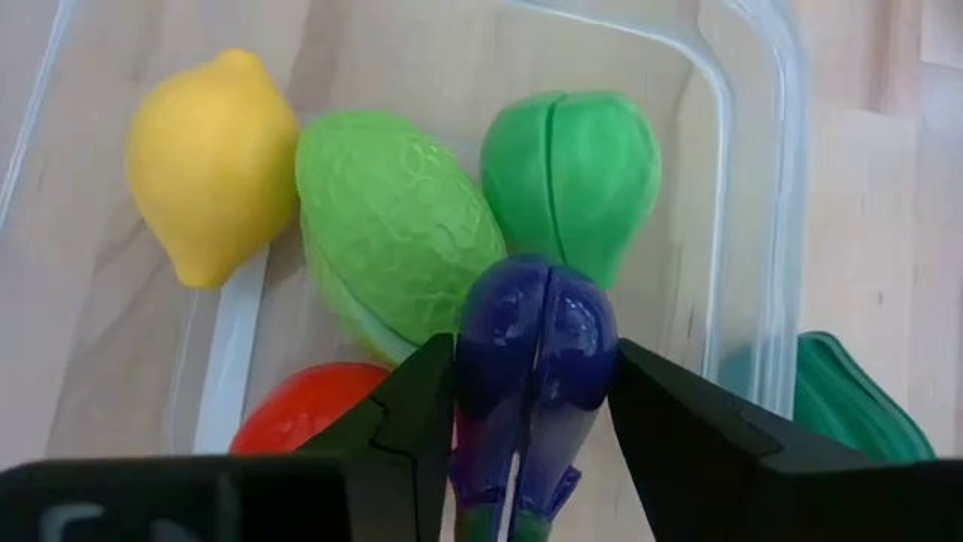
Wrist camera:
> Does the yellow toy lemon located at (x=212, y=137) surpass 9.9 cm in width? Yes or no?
No.
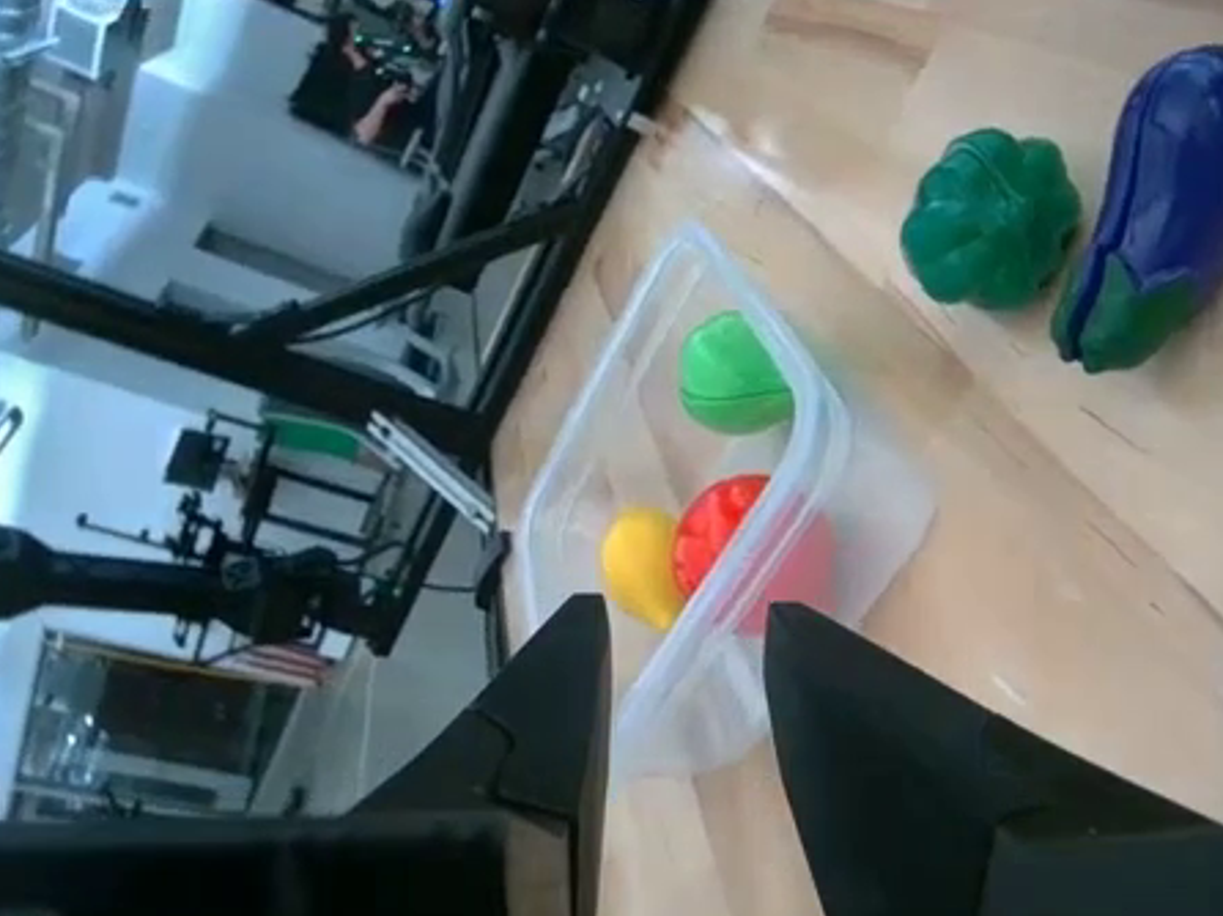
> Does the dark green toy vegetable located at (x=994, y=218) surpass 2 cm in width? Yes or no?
Yes.
